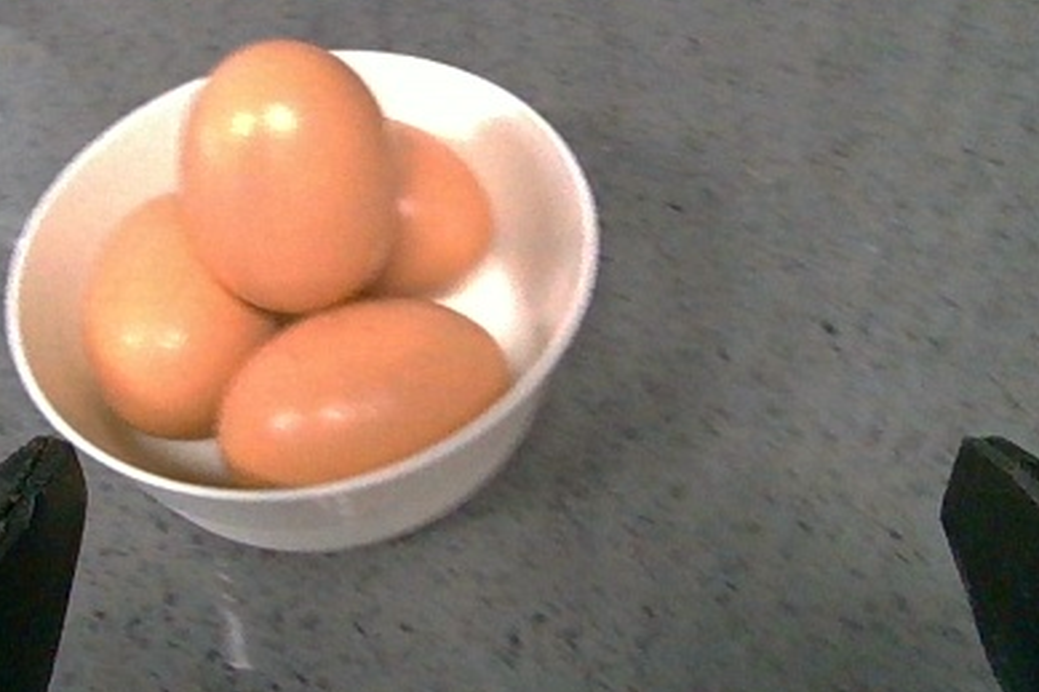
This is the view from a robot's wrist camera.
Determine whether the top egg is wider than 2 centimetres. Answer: yes
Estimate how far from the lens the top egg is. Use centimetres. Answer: approx. 18.6 centimetres
